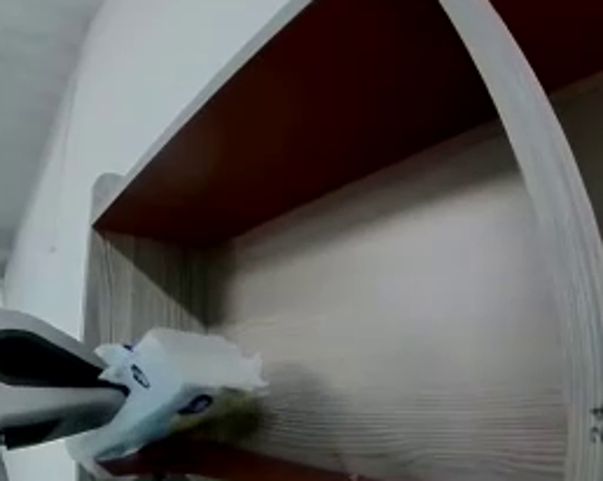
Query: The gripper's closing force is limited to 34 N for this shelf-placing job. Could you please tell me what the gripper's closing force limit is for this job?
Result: 34 N
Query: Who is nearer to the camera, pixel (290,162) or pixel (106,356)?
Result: pixel (106,356)
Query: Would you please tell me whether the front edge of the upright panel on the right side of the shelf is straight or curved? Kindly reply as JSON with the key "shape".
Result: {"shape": "curved"}
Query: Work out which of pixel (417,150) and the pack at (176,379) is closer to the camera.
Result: the pack at (176,379)
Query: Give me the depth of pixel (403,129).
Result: 21.9 centimeters
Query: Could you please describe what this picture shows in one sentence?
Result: A gripper at the left edge holds a white plastic package with dark blue markings by a wood-grain shelf unit with dark red shelf surfaces.
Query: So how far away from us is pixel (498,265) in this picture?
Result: 19.5 centimeters
